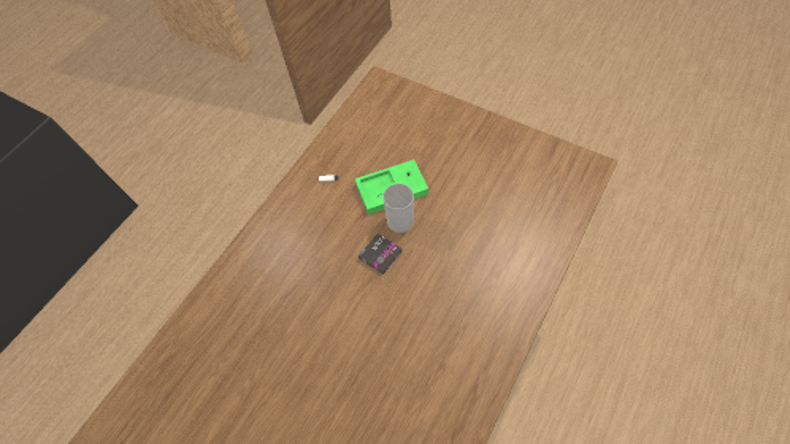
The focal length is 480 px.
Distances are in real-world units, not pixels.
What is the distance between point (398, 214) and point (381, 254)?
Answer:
10 cm
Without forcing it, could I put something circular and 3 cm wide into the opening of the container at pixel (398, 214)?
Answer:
yes
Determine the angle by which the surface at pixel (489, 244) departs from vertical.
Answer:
90 degrees
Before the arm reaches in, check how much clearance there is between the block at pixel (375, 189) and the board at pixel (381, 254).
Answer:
6 cm
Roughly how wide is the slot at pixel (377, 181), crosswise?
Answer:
4 cm
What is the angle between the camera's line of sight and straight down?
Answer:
31 degrees
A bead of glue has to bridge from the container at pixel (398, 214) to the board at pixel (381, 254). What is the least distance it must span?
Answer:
3 cm
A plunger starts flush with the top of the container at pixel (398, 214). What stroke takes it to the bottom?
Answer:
10 cm
